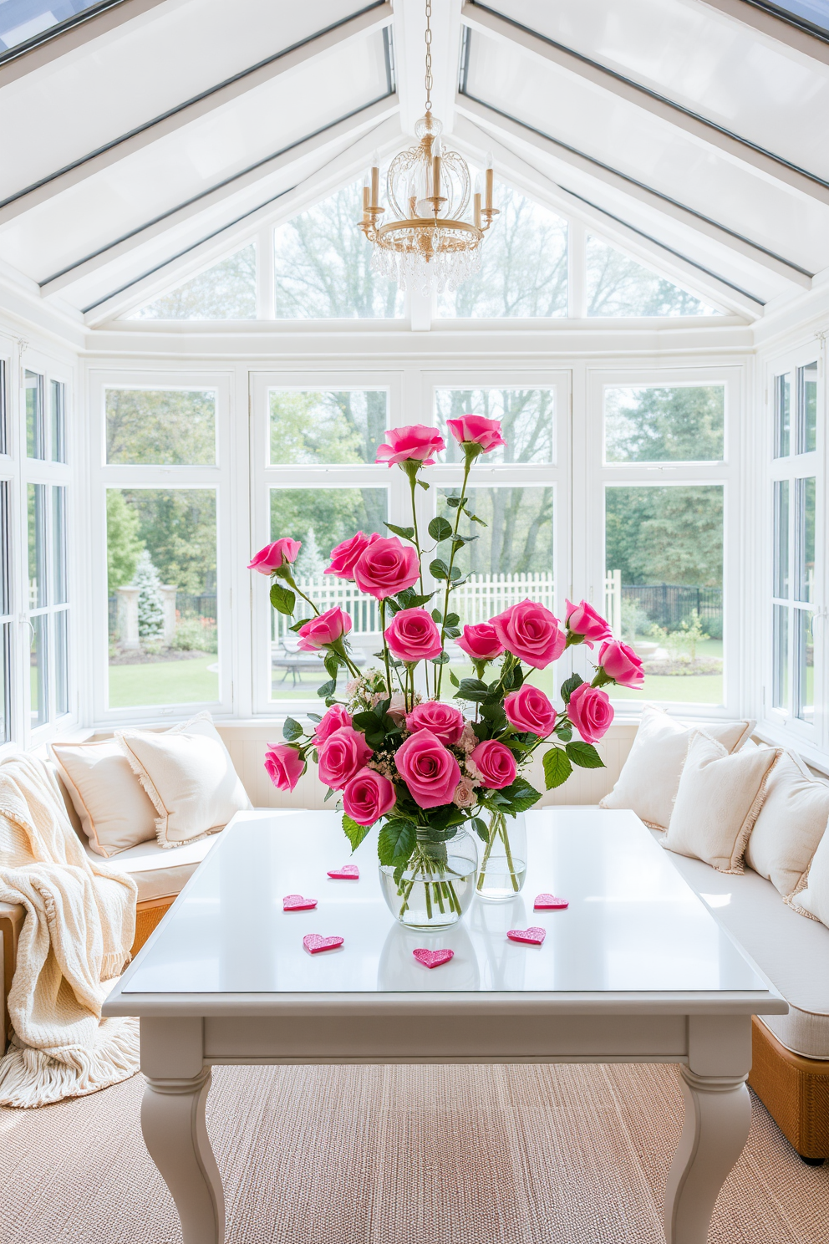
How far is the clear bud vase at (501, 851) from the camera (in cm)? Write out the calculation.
Endpoints: (510, 814), (497, 900)
Real size ≈ 18.6 cm
Size in pixels = √((510 - 497)² + (900 - 814)²) = 87 px
Focal length ≈ 920 px
Distance from the camera = focal length · real size / size in pixels = 920 · 18.6 / 87 = 196.7 cm
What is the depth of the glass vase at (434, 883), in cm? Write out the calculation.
Endpoints: (426, 828), (426, 927)
Real size ≈ 19.1 cm
Size in pixels = 927 - 828 = 99 px
Distance from the camera = focal length · real size / size in pixels = 920 · 19.1 / 99 = 177.5 cm
